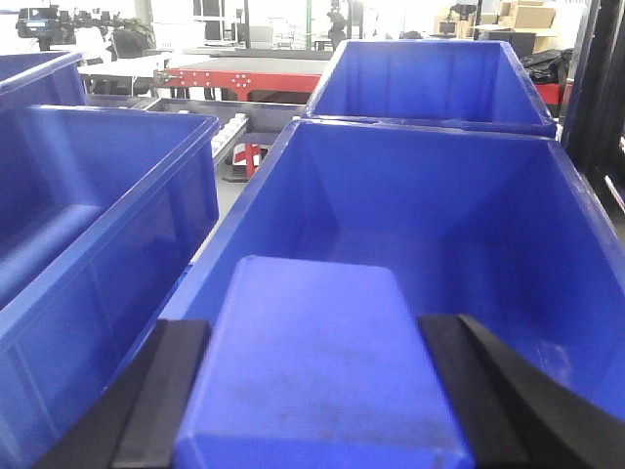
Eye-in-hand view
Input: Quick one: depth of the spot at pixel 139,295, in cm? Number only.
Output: 54.0
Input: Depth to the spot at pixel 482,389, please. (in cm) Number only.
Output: 8.5
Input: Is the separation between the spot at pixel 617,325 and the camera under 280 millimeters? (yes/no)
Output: No
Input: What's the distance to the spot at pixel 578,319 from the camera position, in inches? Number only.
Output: 17.7
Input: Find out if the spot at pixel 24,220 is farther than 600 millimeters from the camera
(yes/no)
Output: Yes
